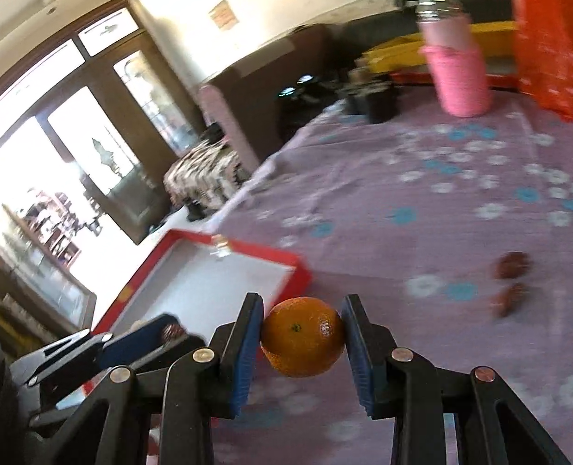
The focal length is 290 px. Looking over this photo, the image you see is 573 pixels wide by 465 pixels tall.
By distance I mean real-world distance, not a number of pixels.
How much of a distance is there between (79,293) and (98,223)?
74.50 inches

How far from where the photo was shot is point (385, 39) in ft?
3.98

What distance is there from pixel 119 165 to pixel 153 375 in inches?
128.92

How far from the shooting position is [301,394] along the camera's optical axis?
0.18m

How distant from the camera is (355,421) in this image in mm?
151

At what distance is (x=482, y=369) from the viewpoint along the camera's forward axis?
6.4cm

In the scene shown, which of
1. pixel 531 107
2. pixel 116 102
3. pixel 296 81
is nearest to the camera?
pixel 531 107

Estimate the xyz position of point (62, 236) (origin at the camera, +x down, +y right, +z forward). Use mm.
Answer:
(84, -3692, 3612)

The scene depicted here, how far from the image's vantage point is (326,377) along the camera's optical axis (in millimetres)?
185

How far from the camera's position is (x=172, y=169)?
8.692 ft

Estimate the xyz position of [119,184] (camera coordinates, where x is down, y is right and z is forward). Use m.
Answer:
(-0.515, -1.845, 2.729)

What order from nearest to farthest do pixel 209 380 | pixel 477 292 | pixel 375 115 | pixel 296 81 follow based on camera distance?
1. pixel 209 380
2. pixel 477 292
3. pixel 375 115
4. pixel 296 81

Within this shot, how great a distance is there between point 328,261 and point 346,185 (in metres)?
0.12

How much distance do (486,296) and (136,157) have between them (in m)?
3.33

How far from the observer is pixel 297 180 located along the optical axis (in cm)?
40.4

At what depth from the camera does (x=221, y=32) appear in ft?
7.01

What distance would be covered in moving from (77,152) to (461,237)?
329.3 centimetres

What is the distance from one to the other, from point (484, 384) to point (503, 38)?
1.481ft

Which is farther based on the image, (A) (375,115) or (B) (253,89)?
(B) (253,89)

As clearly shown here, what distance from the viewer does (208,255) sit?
357mm

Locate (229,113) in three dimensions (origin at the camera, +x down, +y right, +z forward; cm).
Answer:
(-58.3, -28.6, 129.2)

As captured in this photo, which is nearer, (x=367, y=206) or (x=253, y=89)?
(x=367, y=206)

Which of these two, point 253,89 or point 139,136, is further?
point 139,136
